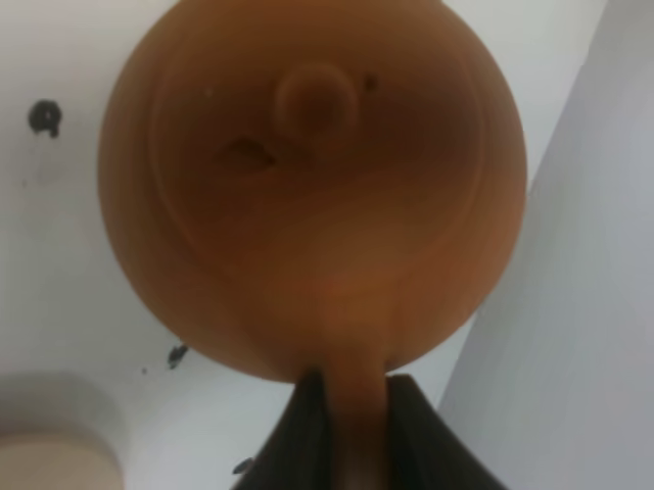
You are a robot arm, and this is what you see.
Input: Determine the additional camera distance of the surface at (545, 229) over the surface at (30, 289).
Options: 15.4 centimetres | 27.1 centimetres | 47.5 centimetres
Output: 27.1 centimetres
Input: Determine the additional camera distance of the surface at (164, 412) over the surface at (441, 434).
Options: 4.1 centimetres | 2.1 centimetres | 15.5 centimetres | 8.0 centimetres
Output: 15.5 centimetres
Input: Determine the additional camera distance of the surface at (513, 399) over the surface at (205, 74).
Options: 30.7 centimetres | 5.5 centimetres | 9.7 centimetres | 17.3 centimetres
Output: 30.7 centimetres
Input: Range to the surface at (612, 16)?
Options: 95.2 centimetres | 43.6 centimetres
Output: 43.6 centimetres
